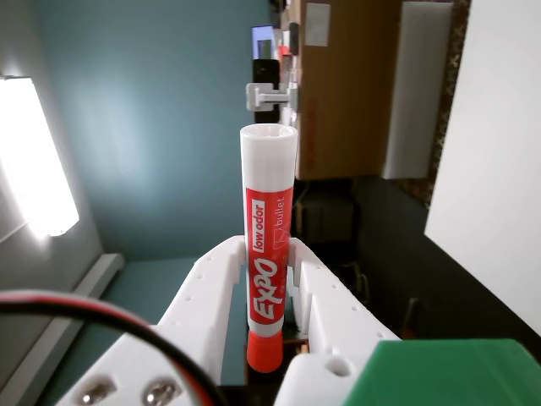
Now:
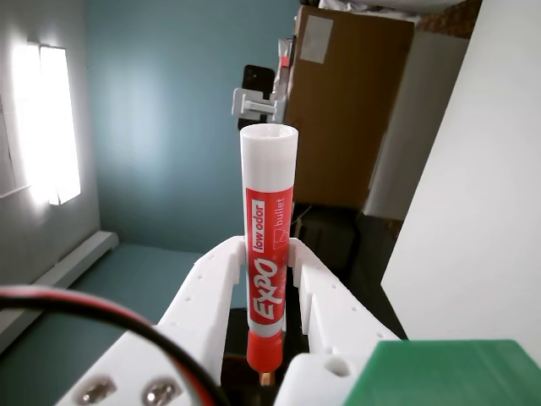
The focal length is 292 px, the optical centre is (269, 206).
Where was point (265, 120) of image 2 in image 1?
[277, 110]
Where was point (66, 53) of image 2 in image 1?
[33, 82]
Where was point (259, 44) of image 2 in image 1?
[225, 38]
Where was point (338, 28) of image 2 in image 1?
[336, 10]
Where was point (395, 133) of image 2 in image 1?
[401, 97]
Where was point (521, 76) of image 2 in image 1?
[528, 30]
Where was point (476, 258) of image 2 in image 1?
[517, 183]
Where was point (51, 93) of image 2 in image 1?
[28, 126]
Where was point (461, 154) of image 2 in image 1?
[484, 102]
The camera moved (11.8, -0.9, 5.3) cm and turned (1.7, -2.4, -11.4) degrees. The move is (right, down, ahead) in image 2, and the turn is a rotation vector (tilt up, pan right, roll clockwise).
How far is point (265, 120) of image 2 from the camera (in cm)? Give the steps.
In image 1: (277, 110)
Lens distortion: small
Corrected for the turn = (277, 110) rotated by (-1.7, 2.4, 11.4) degrees = (307, 124)
Disparity in x = 307 - 265 = 42 px
Pixels from centre = 307 - 269 = 38 px
Depth = (focal length · move right - pixels from centre · move ahead) / disparity = (292 · 11.8 - 38 · 5.3) / 42 = (3445.6 - 201.4) / 42 = 3244.2 / 42 = 77.2 cm
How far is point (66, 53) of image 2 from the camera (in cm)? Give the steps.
In image 1: (33, 82)
Lens distortion: small
Corrected for the turn = (33, 82) rotated by (-1.7, 2.4, 11.4) degrees = (82, 55)
Disparity in x = 82 - 66 = 16 px
Pixels from centre = 82 - 269 = -187 px
Depth = (focal length · move right - pixels from centre · move ahead) / disparity = (292 · 11.8 - (-187) · 5.3) / 16 = (3445.6 - (-991.1)) / 16 = 4436.7 / 16 = 277.3 cm
